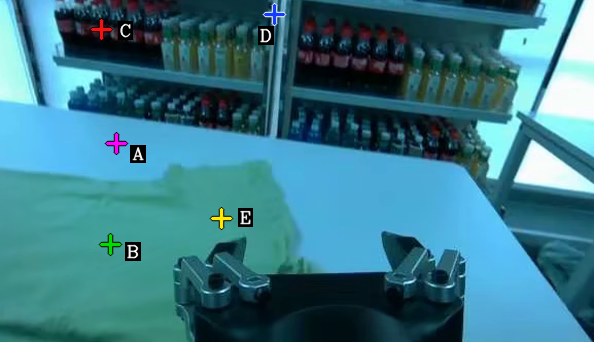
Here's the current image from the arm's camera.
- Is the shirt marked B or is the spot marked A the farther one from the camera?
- The farther one is the spot marked A.
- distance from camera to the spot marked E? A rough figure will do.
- Somewhere near 474 mm.
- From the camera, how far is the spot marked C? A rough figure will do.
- Looks like 1351 mm.
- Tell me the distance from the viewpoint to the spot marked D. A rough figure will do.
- Somewhere near 1152 mm.
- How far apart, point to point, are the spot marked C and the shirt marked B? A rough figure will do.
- Roughly 1260 mm.
